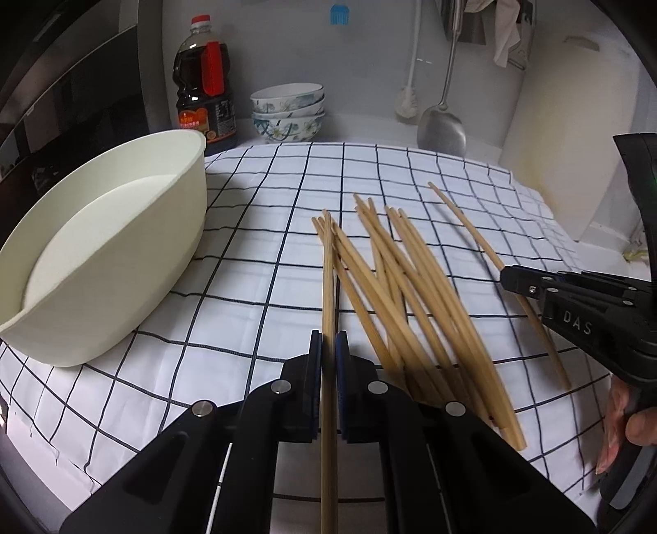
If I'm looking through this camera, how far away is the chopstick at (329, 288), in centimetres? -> 16.5
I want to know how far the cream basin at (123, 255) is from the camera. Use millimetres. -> 98
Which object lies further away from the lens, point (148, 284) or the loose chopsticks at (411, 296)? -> loose chopsticks at (411, 296)
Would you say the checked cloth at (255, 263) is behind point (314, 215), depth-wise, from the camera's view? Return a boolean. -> false
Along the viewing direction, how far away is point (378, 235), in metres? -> 0.211
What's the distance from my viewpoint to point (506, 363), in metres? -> 0.136
